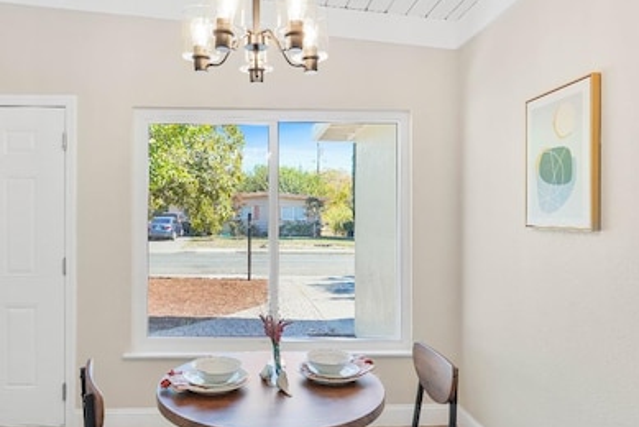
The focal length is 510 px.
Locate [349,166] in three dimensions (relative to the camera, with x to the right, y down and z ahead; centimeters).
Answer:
(18, -30, 342)

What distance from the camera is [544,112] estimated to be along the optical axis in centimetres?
240

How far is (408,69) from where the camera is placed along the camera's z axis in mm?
3363

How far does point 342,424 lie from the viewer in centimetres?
148

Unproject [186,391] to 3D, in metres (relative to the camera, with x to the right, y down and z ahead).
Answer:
(-0.45, 0.61, 1.69)

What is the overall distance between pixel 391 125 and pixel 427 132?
23cm

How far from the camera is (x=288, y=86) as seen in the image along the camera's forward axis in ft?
10.6

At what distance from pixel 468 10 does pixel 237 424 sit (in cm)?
277

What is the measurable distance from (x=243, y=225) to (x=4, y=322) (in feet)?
5.21

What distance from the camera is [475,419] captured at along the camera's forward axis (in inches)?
120

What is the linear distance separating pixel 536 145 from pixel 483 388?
1397 mm

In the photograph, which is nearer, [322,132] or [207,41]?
[207,41]

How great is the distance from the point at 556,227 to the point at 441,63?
59.3 inches

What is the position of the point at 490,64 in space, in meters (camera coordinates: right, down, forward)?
(0.93, -0.81, 2.98)

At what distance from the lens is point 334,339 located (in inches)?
132

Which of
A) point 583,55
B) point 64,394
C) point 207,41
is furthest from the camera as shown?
point 64,394

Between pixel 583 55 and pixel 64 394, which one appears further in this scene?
pixel 64 394

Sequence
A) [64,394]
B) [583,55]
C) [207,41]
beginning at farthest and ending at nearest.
[64,394] → [583,55] → [207,41]

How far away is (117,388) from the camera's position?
10.0ft

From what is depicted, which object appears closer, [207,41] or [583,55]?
[207,41]

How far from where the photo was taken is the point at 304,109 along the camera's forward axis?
327 centimetres

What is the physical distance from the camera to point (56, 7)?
10.0 feet

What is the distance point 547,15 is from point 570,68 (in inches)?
13.3
